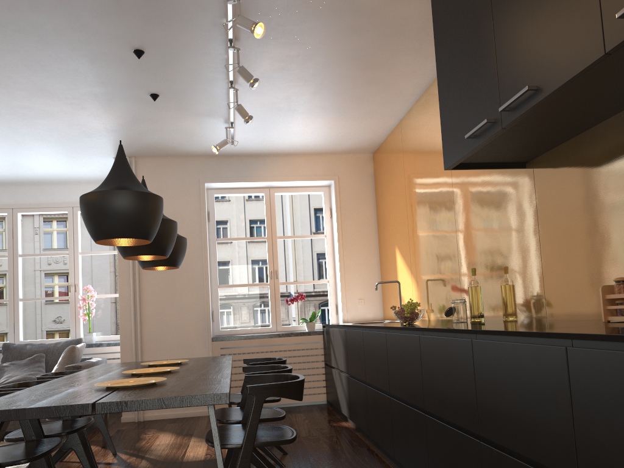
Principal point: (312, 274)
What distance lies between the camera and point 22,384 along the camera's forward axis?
338 cm

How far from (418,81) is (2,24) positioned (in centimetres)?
289

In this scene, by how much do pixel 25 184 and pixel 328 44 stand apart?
15.2 ft

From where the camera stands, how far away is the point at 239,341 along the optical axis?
578 cm

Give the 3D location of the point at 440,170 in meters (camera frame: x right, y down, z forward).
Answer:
(1.01, -0.81, 4.21)

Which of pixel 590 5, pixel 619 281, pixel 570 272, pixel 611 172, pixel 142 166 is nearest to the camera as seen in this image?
pixel 590 5

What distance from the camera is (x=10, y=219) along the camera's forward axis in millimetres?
6466

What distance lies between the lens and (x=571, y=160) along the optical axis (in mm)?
2600

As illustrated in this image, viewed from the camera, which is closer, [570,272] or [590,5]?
[590,5]

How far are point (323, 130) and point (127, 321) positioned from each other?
2.82m

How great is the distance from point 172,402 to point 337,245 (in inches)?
158

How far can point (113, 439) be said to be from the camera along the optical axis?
4.75 metres

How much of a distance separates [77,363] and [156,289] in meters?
1.06

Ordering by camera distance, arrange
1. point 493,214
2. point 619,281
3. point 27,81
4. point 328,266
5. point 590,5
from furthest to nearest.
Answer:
point 328,266 → point 27,81 → point 493,214 → point 619,281 → point 590,5

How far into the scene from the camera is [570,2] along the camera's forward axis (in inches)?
71.5

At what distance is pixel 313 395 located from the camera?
19.2ft

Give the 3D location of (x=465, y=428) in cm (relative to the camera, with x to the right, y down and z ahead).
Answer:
(66, 66, 232)

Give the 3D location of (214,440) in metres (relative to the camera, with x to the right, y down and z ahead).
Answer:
(-0.42, 0.71, 2.32)

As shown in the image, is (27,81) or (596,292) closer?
(596,292)

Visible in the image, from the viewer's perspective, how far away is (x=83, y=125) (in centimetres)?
482

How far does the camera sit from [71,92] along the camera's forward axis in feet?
13.5

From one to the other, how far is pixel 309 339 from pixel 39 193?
3749mm

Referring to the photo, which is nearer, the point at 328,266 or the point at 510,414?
the point at 510,414
